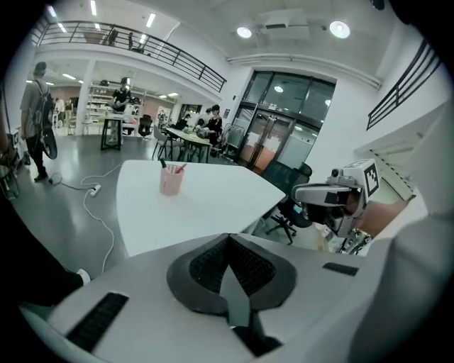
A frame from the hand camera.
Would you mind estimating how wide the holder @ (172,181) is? Around 8.0 centimetres, I'd say.
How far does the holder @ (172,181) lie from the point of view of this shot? 36.8 centimetres from the camera.
